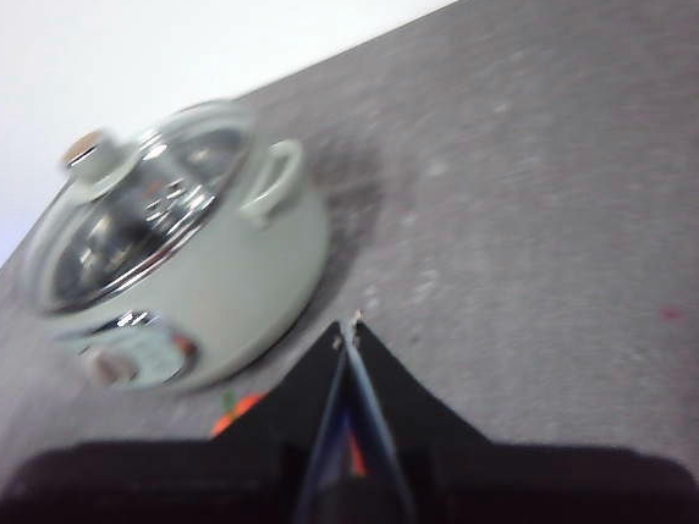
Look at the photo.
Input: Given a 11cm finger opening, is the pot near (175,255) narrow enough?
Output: nope
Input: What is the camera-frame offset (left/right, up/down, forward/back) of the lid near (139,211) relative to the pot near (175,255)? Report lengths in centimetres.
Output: left 8.0cm / up 3.4cm / forward 15.2cm
